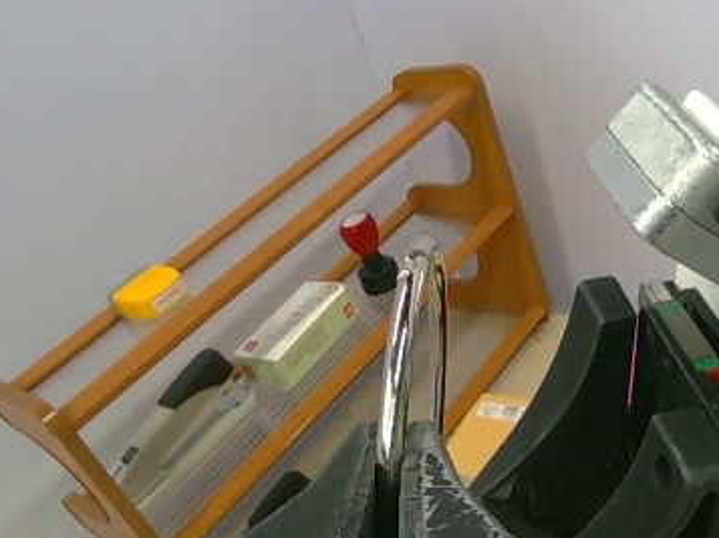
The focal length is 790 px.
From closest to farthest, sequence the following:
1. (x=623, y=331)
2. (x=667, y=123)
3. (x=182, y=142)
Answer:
(x=667, y=123), (x=623, y=331), (x=182, y=142)

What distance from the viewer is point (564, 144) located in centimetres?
80.7

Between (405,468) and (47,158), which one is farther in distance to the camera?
(47,158)

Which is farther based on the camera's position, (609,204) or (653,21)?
(609,204)

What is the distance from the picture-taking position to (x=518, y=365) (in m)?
0.837

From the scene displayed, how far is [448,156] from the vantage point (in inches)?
35.45

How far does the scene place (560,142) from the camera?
809 millimetres

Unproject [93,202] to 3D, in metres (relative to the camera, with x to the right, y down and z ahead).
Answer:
(-0.232, -0.058, 0.720)

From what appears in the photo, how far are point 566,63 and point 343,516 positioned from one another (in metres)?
0.722

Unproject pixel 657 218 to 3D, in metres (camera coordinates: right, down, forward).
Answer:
(0.057, -0.010, 0.147)

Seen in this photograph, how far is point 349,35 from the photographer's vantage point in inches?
35.54

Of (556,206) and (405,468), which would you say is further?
(556,206)

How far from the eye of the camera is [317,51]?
875mm

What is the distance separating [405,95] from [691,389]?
26.11 inches

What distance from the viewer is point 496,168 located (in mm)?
790

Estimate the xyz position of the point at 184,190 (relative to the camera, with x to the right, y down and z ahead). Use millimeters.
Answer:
(-166, -75, 779)

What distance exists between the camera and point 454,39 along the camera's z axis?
826 millimetres

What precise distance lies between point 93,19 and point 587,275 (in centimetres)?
56.8

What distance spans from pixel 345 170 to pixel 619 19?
28.5cm

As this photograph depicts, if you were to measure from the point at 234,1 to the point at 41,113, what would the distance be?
228mm

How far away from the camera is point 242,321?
0.802 meters

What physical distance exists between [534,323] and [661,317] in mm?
689

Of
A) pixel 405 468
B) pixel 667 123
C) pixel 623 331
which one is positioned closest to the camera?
pixel 405 468
